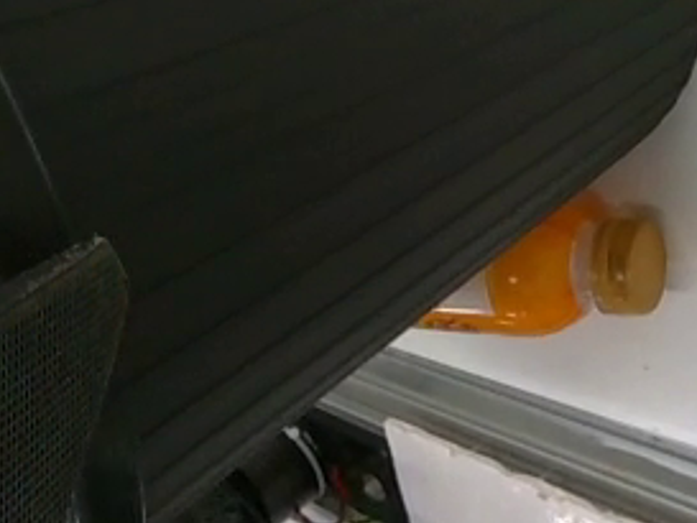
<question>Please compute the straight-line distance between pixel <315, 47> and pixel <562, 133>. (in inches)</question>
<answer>4.3 inches.</answer>
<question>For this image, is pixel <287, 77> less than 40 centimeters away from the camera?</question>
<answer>Yes.</answer>
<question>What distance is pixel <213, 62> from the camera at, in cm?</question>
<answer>21.0 centimeters.</answer>
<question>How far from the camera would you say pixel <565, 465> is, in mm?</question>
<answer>542 millimeters.</answer>
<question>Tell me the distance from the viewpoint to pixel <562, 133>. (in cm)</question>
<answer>30.5 centimeters.</answer>
